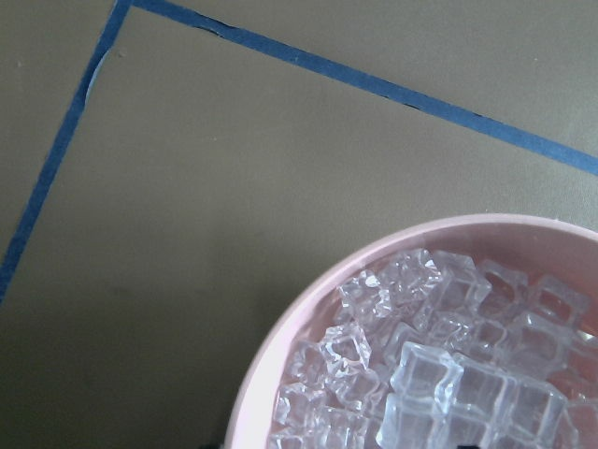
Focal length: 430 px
In this image, the depth of the spot at pixel (290, 173) is roughly 0.262 meters.
Judging by eye, the spot at pixel (218, 403) is 0.256 meters from the camera.
The depth of the spot at pixel (549, 367) is 0.202 meters.
A straight line from the spot at pixel (290, 173) to the spot at pixel (98, 301) would be 0.139 meters long.
